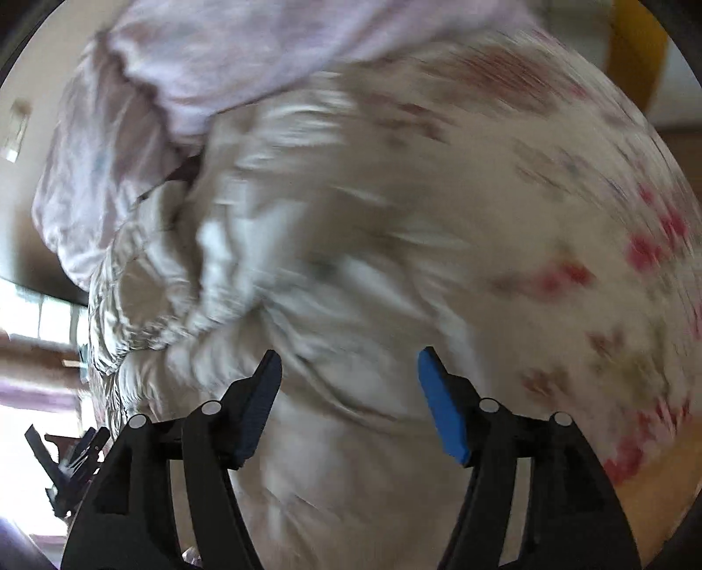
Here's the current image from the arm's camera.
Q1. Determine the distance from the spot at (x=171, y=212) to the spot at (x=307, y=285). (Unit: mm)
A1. 194 millimeters

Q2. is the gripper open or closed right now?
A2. it's open

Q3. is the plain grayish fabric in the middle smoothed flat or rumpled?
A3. it's rumpled, with lots of folds and creases.

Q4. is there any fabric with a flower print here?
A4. yes, there is

